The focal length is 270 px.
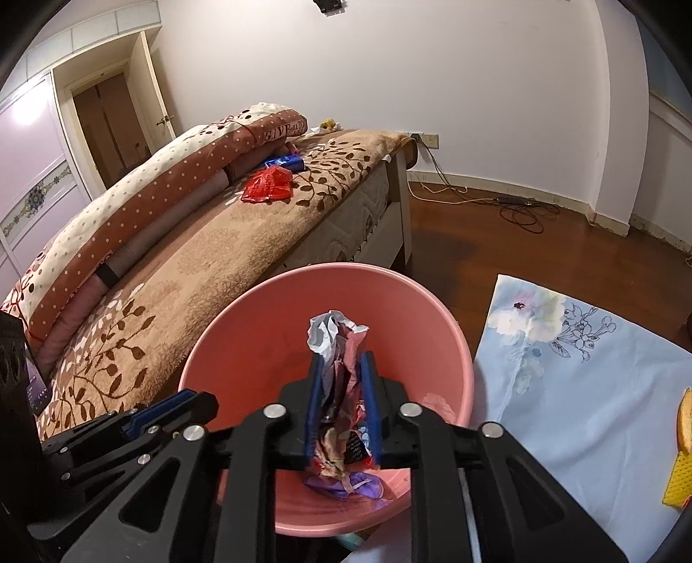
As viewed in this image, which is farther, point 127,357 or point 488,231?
point 488,231

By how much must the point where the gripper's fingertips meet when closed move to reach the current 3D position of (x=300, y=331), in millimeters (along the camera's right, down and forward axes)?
(-50, 5, 166)

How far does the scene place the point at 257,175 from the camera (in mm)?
460

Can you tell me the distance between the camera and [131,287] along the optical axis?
0.337 m

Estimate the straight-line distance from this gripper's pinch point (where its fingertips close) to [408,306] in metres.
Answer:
0.111

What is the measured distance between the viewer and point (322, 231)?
48.6 centimetres

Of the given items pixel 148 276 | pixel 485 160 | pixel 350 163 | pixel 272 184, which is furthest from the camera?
pixel 485 160

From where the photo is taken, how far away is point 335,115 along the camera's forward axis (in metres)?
1.462

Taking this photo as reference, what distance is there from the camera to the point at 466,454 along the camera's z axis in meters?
0.062

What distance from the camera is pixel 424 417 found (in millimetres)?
72

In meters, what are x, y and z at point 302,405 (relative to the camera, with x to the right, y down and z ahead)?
(-0.014, 0.037, 0.082)

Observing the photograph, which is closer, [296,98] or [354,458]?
[354,458]

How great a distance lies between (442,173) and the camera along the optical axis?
1423 millimetres

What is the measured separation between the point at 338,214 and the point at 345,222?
0.037 metres

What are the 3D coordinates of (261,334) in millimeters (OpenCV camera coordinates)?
(-88, 43, 273)

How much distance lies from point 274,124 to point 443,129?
1.135m

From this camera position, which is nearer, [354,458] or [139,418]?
[139,418]

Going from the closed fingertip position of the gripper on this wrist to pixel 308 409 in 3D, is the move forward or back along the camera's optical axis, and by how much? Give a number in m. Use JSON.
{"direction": "back", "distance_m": 0.049}

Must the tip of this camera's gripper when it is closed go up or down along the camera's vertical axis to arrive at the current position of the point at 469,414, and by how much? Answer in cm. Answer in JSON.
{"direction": "down", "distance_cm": 3.3}

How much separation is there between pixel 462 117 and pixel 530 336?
1471mm

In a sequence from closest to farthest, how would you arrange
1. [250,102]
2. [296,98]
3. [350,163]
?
[350,163] → [296,98] → [250,102]

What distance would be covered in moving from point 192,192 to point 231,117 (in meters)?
0.263

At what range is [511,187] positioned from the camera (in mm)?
1241

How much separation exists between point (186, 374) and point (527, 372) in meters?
0.279

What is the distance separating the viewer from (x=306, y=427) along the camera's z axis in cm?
7.3

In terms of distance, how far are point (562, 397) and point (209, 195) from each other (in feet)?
2.165

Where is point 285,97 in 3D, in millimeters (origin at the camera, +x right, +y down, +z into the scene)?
(-416, -1389, 1476)
